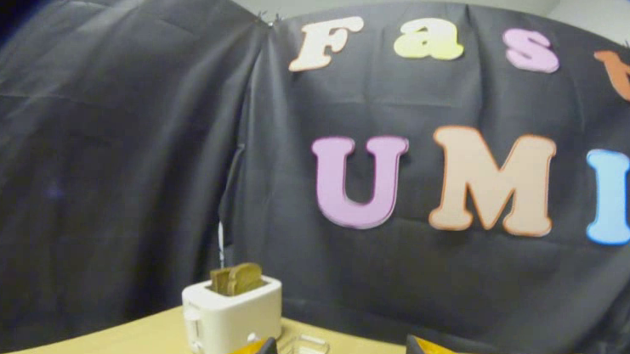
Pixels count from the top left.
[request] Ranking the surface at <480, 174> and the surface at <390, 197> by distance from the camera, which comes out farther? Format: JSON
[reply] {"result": "surface at <390, 197>"}
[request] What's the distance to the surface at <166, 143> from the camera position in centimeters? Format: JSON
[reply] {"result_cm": 96.8}
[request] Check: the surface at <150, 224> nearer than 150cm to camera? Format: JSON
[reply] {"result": true}
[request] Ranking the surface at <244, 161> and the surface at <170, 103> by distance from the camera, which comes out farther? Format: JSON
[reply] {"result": "surface at <244, 161>"}
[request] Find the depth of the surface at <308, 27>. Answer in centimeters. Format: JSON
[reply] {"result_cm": 119.7}
